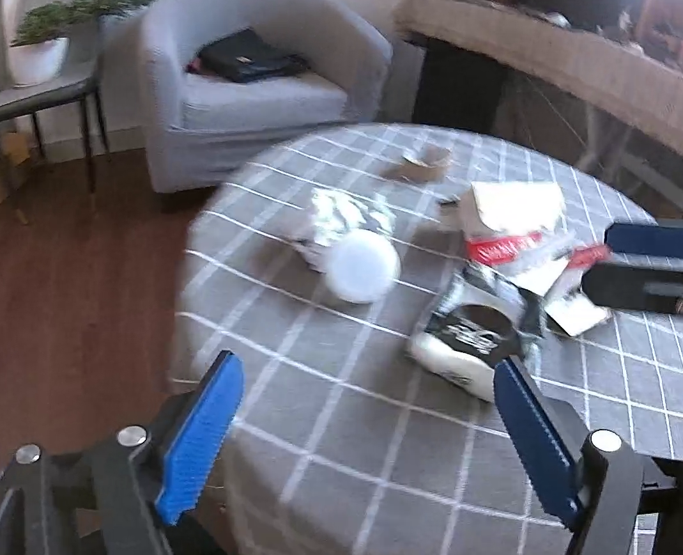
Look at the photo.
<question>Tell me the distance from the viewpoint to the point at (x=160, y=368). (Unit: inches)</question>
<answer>Maybe 29.2 in.</answer>
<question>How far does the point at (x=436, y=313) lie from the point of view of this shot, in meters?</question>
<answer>Estimated at 0.187 m.</answer>
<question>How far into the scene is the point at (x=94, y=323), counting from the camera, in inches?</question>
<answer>About 31.3 in from the camera.</answer>
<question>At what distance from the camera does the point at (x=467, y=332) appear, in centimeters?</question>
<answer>Looks like 16.5 cm.</answer>
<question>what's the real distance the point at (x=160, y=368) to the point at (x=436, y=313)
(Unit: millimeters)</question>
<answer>Around 719 mm, point to point.</answer>
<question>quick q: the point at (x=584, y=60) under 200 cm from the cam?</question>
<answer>yes</answer>
